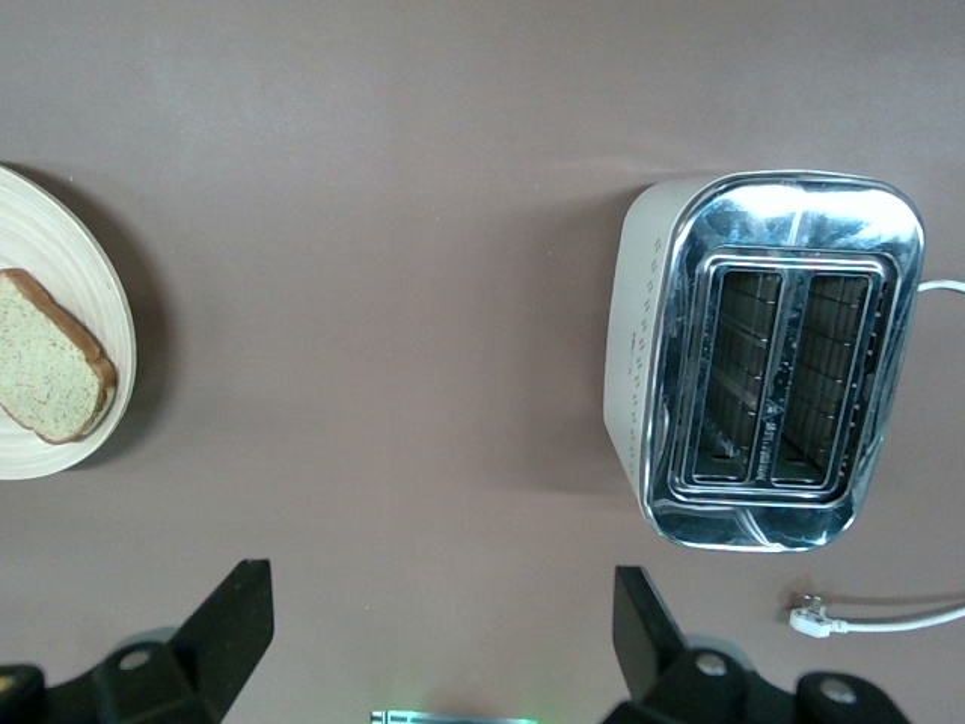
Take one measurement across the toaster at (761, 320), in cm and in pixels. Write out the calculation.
Actual size ≈ 24.4 cm
Edge pixels: (735, 549), (779, 172)
Size in pixels = √((779 - 735)² + (549 - 172)²) = 380 px
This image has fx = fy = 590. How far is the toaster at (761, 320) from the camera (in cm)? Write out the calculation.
Distance from the camera = focal length · actual size / size in pixels = 590 · 24.4 / 380 = 37.9 cm
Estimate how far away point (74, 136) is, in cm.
50.5
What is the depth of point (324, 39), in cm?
47.8
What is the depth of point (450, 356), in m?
0.550
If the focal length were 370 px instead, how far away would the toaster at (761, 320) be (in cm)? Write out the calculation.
Distance from the camera = focal length · actual size / size in pixels = 370 · 24.4 / 380 = 23.8 cm
